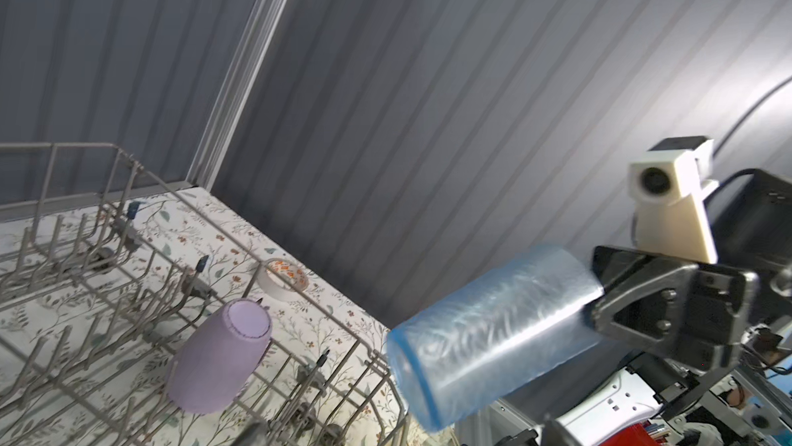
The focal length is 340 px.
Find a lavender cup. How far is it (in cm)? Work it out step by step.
Pixel: (215, 362)
Endpoints: (191, 335), (248, 376)
Apparent span = sqrt((248 - 191)**2 + (376 - 335)**2) = 70 px
Physical span ~ 6.8 cm
Depth = focal length * physical span / apparent span = 340 * 6.8 / 70 = 33.0 cm
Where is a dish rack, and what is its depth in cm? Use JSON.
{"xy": [76, 376], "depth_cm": 35.1}
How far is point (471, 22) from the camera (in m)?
0.603
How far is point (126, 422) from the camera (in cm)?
31.2
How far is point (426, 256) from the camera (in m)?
0.742
